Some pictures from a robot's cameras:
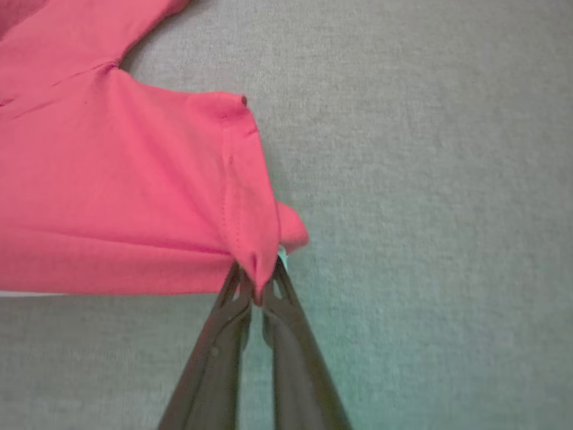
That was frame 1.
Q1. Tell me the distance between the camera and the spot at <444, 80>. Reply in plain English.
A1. 21.8 cm.

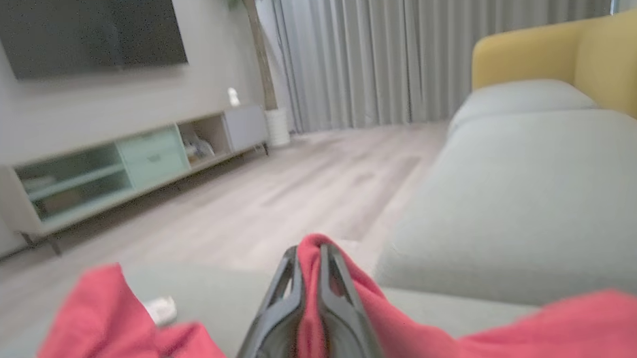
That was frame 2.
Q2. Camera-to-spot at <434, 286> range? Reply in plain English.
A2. Estimated at 48.5 cm.

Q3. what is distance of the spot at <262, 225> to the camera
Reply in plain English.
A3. Its depth is about 160.2 cm.

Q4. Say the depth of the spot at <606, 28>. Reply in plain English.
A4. Somewhere near 159.1 cm.

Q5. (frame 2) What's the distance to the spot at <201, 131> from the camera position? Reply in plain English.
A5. Roughly 279.8 cm from the viewpoint.

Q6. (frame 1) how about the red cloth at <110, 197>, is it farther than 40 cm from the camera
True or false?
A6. False

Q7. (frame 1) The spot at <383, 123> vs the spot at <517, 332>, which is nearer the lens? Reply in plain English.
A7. The spot at <517, 332>.

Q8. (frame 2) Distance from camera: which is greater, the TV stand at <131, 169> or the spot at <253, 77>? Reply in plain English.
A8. Probably the spot at <253, 77>.

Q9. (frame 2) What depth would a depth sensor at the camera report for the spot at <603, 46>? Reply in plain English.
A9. About 157.4 cm.

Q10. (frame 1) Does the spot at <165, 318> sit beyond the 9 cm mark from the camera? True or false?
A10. True

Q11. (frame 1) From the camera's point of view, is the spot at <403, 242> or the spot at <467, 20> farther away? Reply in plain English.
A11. Looks like the spot at <467, 20>.

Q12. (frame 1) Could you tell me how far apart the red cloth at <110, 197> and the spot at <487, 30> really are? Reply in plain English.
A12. Close to 29.0 cm.

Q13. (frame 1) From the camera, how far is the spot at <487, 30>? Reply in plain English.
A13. It's about 23.9 cm away.

